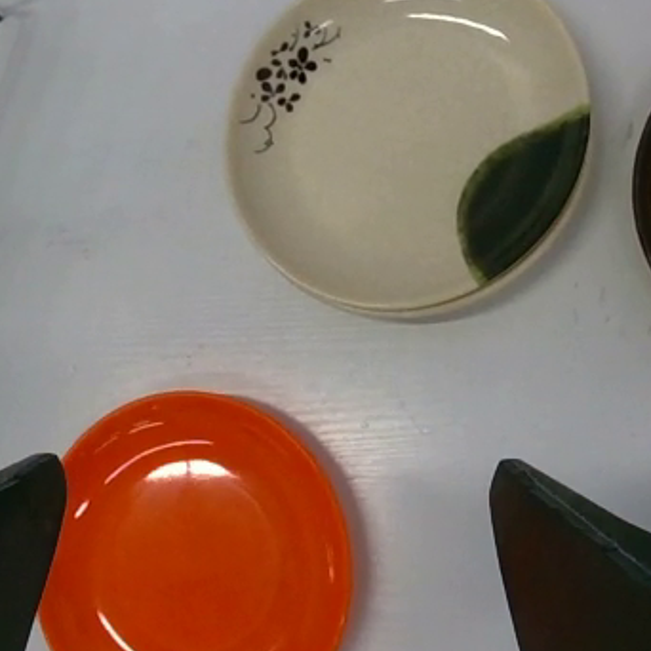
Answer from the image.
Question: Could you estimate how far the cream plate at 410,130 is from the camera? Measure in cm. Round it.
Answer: 33cm

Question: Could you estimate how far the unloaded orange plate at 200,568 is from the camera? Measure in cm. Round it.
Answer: 33cm

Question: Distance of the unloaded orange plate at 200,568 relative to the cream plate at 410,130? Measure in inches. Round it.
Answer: 8in

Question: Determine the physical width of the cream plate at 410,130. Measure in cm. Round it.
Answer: 15cm

